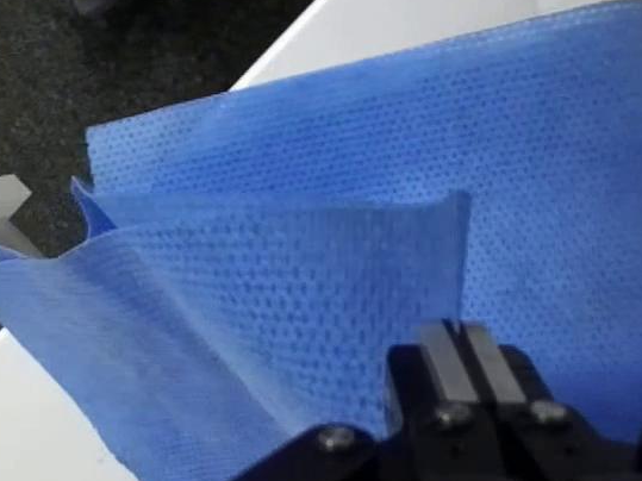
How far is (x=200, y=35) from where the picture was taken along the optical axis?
125.4 cm

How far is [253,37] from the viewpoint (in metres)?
1.245

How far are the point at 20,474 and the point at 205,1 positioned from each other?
3.217 feet

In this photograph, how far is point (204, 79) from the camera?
4.150 feet

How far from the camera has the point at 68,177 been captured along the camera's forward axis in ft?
4.310

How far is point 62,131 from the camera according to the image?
4.271ft

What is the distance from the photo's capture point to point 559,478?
111 millimetres

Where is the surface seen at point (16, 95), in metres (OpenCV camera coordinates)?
(-0.488, -0.231, 1.300)

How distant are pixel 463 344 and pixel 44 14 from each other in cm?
126.0

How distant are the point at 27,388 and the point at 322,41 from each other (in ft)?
0.688

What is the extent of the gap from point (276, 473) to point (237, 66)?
1.189 meters

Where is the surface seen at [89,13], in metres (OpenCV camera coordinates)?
(-0.337, -0.330, 1.194)

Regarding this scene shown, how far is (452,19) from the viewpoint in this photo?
333 mm

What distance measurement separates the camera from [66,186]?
4.319ft
